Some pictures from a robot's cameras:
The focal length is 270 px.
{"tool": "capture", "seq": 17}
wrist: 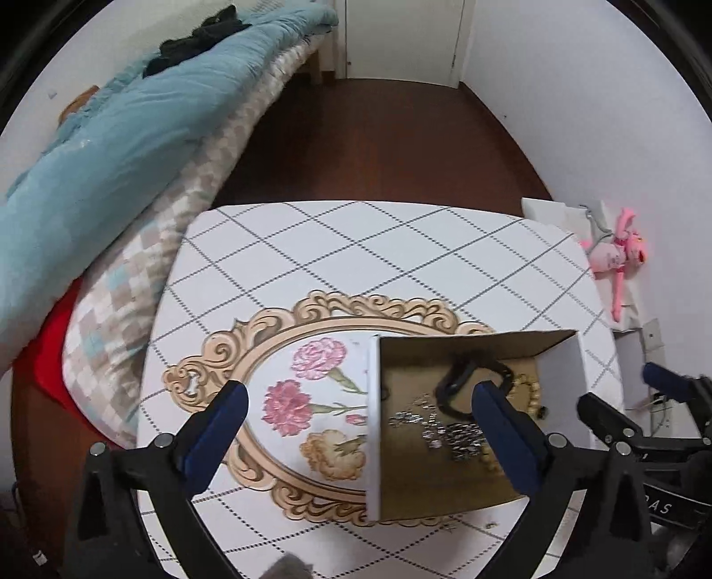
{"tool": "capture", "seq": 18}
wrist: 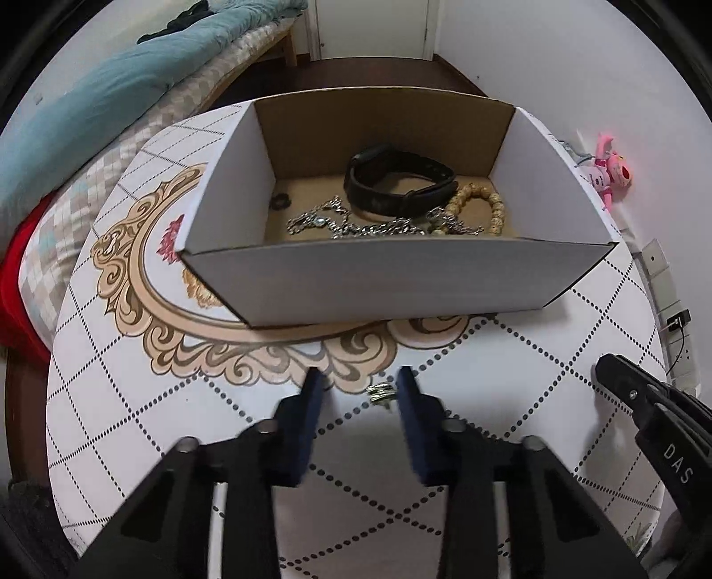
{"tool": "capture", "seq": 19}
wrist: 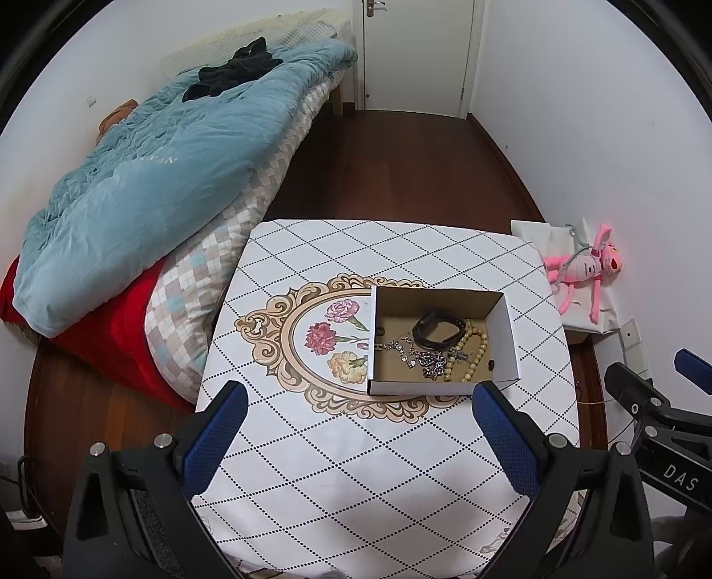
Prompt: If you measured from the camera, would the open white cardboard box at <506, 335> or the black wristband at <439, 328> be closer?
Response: The nearer one is the open white cardboard box.

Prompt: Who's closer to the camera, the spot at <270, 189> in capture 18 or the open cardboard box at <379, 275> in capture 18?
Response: The closer one is the open cardboard box at <379, 275> in capture 18.

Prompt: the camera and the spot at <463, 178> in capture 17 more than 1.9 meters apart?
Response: no

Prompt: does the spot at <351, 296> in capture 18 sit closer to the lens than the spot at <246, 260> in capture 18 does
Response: no

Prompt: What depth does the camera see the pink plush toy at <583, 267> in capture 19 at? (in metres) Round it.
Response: Close to 0.65 meters.

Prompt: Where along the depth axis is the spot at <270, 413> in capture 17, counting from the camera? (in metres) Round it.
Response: That's 0.21 meters.

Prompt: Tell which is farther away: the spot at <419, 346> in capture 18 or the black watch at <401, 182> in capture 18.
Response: The black watch at <401, 182> in capture 18, I'd say.

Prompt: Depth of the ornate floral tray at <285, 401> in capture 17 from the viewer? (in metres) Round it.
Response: Roughly 0.22 meters.

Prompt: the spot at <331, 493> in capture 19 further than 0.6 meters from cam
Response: no

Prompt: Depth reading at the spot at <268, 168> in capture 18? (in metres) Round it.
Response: Roughly 0.16 meters.

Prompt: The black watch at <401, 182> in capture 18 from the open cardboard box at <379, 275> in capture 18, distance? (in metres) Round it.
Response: About 0.11 meters, straight-line.

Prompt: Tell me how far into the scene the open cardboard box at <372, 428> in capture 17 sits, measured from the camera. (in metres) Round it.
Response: Somewhere near 0.14 meters.

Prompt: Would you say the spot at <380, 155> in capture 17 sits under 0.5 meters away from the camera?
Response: no

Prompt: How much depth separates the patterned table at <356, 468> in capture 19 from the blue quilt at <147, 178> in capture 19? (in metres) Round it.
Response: 0.05 meters farther.

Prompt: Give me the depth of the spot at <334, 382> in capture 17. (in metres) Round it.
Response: I'd estimate 0.22 meters.

